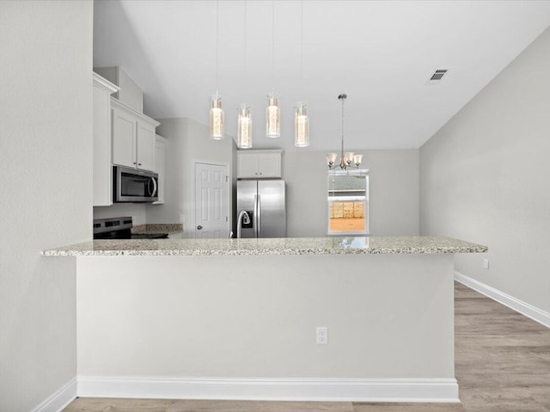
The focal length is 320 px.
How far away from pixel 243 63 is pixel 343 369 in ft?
9.91

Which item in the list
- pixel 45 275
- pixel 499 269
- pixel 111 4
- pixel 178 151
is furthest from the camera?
pixel 178 151

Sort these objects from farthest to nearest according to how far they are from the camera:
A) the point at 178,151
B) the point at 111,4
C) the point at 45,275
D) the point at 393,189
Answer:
the point at 393,189 → the point at 178,151 → the point at 111,4 → the point at 45,275

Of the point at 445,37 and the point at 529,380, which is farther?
the point at 445,37

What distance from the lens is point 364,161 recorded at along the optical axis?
19.8 feet

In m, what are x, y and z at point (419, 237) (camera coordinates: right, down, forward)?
(0.94, 0.21, 2.05)

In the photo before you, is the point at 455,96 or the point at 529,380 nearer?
the point at 529,380

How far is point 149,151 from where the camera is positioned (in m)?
3.77

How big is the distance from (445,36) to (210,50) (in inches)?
90.7

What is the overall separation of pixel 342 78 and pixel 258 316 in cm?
294

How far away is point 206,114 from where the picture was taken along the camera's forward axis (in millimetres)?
4441

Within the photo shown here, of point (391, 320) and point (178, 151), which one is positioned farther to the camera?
point (178, 151)

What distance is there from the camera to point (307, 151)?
19.6 feet

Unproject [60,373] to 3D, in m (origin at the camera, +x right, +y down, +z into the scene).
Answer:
(-1.24, 0.97, 1.92)

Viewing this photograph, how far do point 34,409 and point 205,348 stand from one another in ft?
2.93

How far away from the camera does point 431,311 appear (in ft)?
6.19

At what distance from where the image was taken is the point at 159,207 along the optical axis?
14.6 feet

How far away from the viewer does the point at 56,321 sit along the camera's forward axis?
6.20 ft

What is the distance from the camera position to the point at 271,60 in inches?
134

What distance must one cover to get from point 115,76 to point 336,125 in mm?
3069

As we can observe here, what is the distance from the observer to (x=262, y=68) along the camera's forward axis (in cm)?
353

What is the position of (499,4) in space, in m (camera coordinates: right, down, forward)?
(1.96, -1.76, 2.73)

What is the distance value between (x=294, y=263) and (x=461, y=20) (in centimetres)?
276
